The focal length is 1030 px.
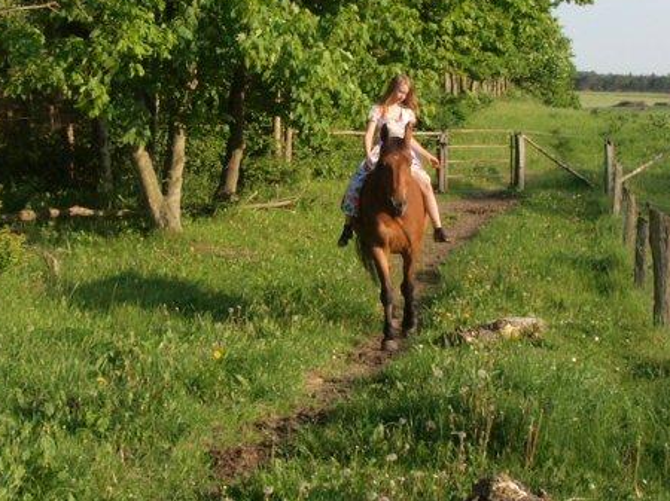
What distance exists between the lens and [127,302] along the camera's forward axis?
11.5 m

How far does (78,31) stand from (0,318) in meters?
5.55

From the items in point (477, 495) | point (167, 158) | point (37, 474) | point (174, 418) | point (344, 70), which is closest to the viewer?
point (477, 495)

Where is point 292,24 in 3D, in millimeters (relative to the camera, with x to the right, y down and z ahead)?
(-582, -3109, 14146)

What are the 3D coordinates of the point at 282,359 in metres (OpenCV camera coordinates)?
(-0.48, 0.99, 9.52)

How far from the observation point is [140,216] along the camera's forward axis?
17.4m

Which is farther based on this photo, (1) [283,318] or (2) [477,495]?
(1) [283,318]

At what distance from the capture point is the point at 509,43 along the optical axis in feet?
78.1

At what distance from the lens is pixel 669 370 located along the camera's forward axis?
9204 mm

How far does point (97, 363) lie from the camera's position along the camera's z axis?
8876 millimetres

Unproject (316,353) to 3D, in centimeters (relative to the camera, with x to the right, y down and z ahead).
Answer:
(-18, 101, 1022)

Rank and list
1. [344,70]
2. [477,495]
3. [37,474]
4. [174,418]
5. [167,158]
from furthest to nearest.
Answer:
[167,158] → [344,70] → [174,418] → [37,474] → [477,495]

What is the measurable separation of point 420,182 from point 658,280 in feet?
9.96

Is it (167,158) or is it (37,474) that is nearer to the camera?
(37,474)

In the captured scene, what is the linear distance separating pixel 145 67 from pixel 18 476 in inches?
356

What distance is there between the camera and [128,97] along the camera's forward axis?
47.4 ft

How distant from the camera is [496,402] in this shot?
7629mm

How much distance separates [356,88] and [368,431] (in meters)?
8.38

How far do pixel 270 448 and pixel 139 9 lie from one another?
6.53 metres

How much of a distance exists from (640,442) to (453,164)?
26.7 meters

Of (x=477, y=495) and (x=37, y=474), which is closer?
(x=477, y=495)

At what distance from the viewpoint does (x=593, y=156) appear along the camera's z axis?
3697 centimetres

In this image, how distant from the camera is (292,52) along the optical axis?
45.4 ft
